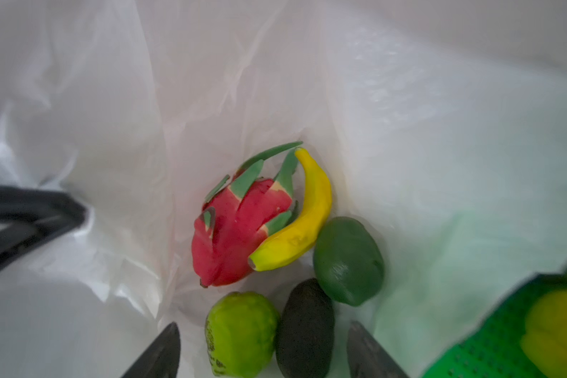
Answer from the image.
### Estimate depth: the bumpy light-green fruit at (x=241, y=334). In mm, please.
215 millimetres or so.

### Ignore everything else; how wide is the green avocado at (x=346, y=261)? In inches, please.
2.4 inches wide.

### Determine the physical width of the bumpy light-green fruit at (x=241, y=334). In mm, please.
It measures about 66 millimetres.

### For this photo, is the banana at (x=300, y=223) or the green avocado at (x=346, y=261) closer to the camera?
That's the green avocado.

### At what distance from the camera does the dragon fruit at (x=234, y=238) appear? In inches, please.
9.4 inches.

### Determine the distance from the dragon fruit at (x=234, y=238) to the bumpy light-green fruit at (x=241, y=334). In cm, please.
The distance is about 8.1 centimetres.

